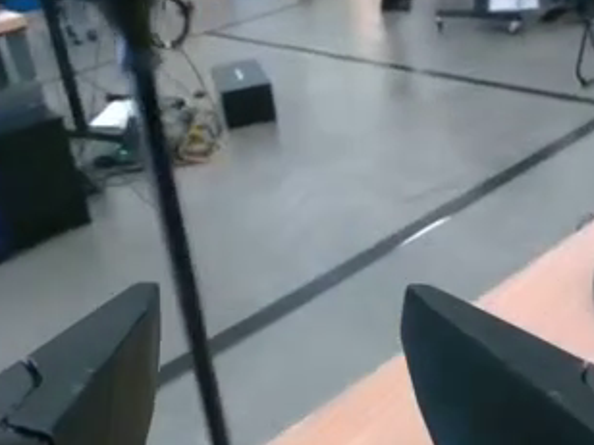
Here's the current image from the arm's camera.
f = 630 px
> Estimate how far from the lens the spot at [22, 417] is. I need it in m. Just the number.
0.06
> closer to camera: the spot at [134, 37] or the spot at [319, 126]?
spot at [134, 37]
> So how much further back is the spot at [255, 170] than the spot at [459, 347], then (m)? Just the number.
2.71
